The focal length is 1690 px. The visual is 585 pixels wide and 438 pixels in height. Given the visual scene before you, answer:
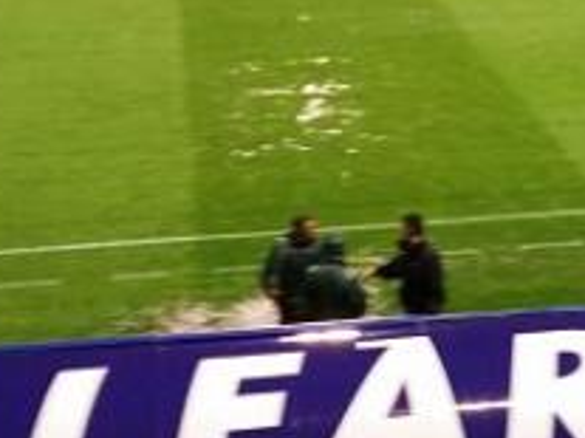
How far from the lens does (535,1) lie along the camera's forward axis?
2406cm

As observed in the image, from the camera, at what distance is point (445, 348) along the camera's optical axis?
830 cm

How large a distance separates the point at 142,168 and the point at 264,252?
274cm

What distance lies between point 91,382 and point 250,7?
1687 centimetres

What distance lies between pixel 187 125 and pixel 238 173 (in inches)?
71.7

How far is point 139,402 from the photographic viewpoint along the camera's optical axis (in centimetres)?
813

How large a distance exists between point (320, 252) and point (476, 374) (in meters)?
4.04

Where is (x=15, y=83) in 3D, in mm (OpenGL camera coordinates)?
(-3343, 1663, -21261)

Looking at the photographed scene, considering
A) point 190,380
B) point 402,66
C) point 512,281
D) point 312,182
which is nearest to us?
point 190,380

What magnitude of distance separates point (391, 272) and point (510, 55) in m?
9.41

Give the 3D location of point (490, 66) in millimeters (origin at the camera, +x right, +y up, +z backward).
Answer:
(2451, 1902, -20964)

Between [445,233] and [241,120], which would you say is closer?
[445,233]

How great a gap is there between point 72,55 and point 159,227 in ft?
21.7

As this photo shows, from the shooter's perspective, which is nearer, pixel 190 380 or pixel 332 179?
pixel 190 380

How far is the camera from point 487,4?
24.1m

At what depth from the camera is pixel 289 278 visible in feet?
39.8

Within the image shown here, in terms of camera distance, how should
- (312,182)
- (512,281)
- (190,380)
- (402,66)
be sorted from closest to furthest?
(190,380), (512,281), (312,182), (402,66)

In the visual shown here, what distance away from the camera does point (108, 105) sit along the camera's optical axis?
66.2 ft

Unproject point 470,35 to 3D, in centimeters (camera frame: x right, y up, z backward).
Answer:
(236, 245, -2249)

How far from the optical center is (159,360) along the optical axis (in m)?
8.28

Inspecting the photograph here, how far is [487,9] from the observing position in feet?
77.9

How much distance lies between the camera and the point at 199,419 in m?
8.11
